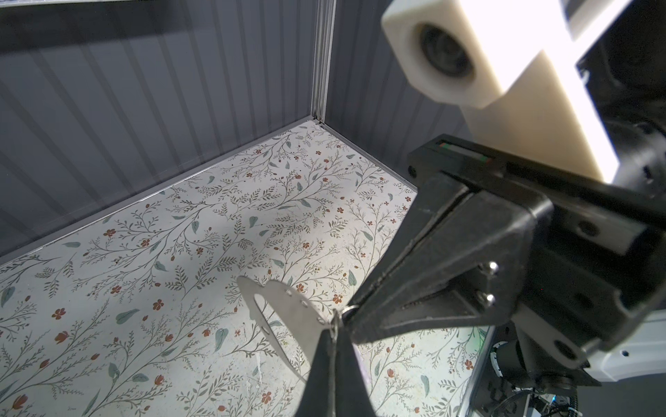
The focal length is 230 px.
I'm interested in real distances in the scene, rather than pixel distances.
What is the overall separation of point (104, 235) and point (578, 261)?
0.662 meters

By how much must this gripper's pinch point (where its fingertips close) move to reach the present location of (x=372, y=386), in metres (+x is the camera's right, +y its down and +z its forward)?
(0.064, 0.217, 0.278)

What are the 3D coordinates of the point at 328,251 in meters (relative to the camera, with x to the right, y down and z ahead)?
(-0.009, 0.090, 0.511)

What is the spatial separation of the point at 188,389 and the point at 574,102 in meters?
0.480

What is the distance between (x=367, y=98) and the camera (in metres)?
0.710

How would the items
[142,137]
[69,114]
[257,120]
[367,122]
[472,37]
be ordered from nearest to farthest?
[472,37]
[69,114]
[142,137]
[257,120]
[367,122]

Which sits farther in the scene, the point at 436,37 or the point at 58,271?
the point at 58,271

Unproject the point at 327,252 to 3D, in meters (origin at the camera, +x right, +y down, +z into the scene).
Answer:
(-0.011, 0.091, 0.511)

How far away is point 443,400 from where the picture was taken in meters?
0.375

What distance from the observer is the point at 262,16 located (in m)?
0.546

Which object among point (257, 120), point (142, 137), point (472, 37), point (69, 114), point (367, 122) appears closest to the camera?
point (472, 37)

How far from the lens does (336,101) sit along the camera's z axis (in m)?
0.796

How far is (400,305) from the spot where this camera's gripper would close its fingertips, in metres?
0.031

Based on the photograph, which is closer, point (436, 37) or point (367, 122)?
point (436, 37)

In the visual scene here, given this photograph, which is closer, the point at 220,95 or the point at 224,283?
the point at 224,283

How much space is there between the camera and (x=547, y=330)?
99 millimetres

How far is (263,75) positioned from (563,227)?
702mm

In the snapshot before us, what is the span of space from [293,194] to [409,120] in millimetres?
372

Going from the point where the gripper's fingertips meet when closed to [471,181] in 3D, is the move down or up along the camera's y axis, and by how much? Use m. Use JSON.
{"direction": "up", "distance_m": 0.061}

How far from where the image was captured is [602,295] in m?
0.079

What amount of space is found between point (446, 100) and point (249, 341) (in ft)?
1.422

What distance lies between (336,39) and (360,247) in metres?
0.569

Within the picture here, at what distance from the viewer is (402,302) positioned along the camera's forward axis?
0.097 metres

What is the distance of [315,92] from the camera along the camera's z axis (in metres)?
0.807

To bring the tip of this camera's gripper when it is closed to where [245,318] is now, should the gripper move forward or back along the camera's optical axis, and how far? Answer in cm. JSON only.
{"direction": "forward", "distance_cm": 31.5}

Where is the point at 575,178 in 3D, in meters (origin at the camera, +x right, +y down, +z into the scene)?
(0.087, -0.010, 0.083)

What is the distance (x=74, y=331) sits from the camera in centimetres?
36.5
